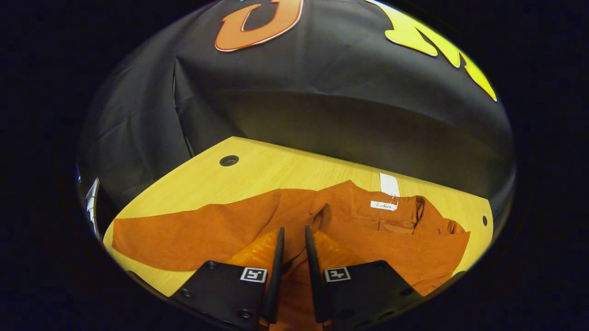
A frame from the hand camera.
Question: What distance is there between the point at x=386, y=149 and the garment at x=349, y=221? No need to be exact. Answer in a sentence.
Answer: The real-world distance between the point at x=386, y=149 and the garment at x=349, y=221 is approximately 211 millimetres.

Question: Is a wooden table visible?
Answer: Yes

